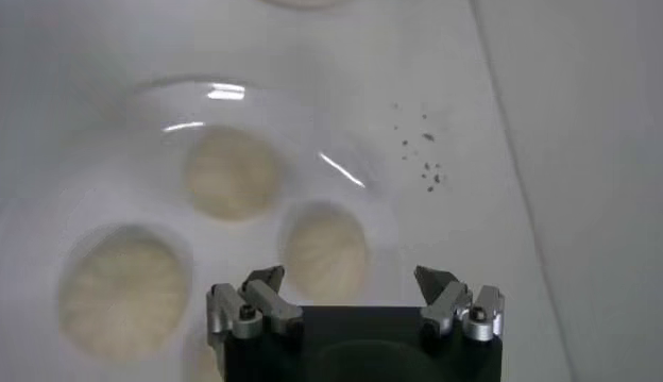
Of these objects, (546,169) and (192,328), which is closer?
(192,328)

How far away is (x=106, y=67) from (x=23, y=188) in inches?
4.87

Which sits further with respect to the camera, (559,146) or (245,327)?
(559,146)

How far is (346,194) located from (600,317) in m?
0.33

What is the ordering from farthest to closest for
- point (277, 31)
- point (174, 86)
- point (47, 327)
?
point (277, 31) → point (174, 86) → point (47, 327)

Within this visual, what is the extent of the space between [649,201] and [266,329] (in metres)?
0.41

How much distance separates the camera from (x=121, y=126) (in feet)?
0.92

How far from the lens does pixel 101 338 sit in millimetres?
257

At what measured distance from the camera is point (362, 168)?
0.36 m

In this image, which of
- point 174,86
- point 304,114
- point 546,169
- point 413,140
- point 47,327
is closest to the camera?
point 47,327

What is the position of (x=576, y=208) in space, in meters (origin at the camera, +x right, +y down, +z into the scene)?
(0.304, 0.021, 0.425)

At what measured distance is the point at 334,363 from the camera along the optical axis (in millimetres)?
129

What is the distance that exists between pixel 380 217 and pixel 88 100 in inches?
11.13

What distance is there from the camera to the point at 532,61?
1.582ft

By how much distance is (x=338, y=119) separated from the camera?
0.38 metres

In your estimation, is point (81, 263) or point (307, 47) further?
point (307, 47)

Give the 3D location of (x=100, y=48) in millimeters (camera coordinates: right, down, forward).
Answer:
(-204, -126, 306)

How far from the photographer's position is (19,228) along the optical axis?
241 millimetres

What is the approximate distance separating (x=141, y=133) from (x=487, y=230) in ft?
1.26

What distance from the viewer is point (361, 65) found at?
406mm

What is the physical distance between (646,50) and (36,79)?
1.896 feet

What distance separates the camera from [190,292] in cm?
28.7

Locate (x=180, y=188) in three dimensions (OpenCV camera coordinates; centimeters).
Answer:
(-13.0, -0.2, 29.9)
